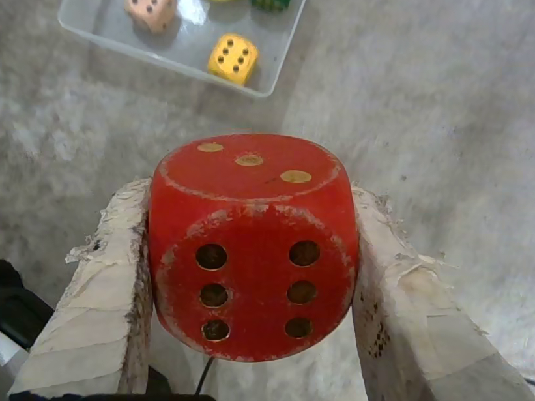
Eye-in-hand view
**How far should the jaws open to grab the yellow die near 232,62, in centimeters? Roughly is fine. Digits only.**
5

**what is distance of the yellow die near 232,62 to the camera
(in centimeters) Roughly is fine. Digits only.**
49

